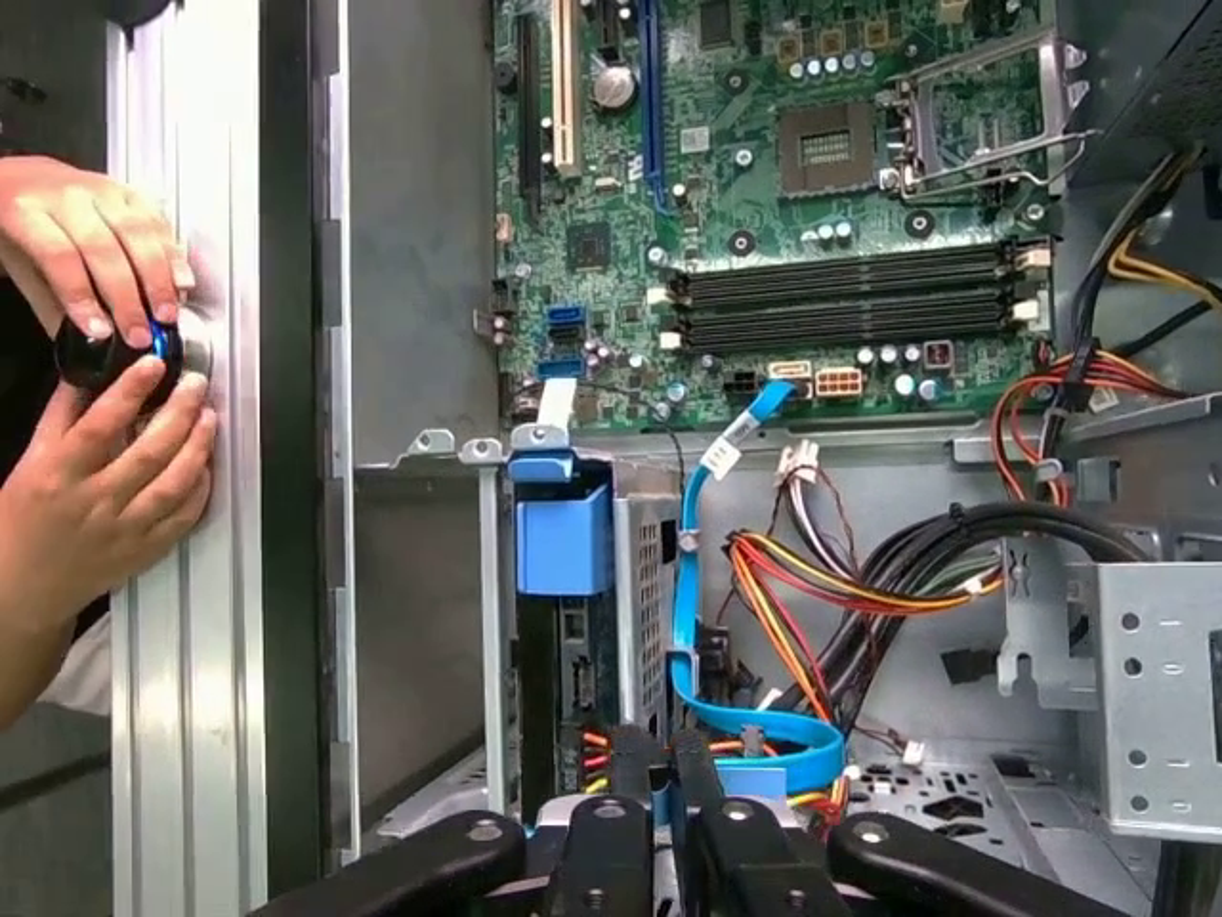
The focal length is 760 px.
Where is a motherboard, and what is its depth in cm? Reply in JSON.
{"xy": [753, 191], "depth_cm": 33.7}
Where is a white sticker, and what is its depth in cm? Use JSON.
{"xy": [694, 138], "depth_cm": 34.5}
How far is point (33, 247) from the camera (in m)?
0.38
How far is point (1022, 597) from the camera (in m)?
0.26
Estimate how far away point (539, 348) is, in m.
0.36
